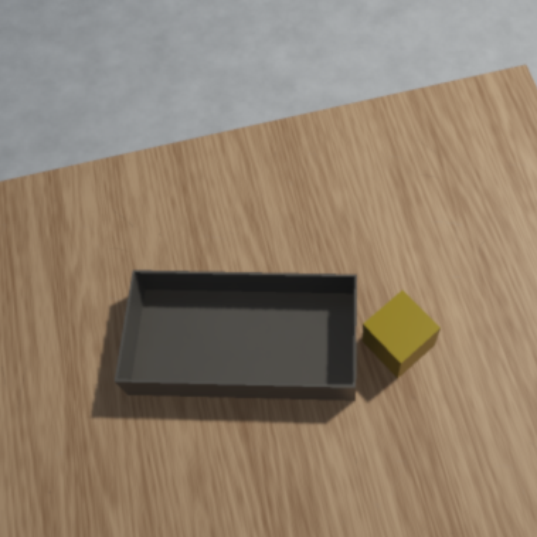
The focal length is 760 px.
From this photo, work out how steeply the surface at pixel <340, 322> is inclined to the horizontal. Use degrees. About 0°.
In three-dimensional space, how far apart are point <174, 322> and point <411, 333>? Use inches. About 7 inches.
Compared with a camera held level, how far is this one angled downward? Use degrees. About 65°.
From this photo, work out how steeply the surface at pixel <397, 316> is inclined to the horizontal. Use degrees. About 0°.
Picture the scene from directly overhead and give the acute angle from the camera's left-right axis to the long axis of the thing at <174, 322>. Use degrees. About 4°.
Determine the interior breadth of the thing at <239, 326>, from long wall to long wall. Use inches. About 3 inches.
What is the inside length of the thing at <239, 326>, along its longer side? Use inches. About 6 inches.
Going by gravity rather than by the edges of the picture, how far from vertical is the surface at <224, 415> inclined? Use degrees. About 90°.
